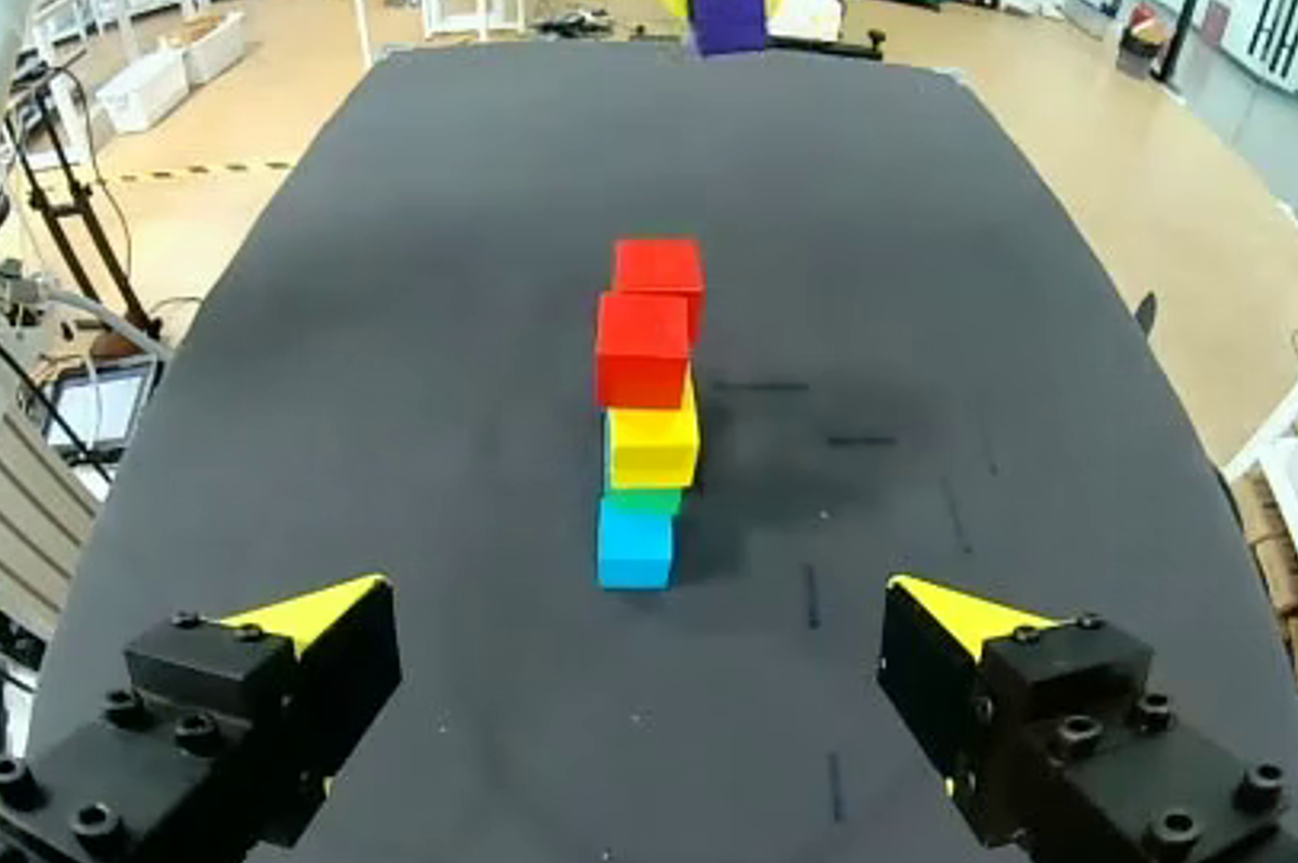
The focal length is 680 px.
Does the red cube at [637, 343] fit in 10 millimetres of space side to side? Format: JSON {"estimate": false}
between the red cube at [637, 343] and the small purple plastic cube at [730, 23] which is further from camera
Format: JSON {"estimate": "small purple plastic cube"}
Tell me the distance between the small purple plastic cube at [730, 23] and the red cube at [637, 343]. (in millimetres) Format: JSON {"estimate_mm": 144}
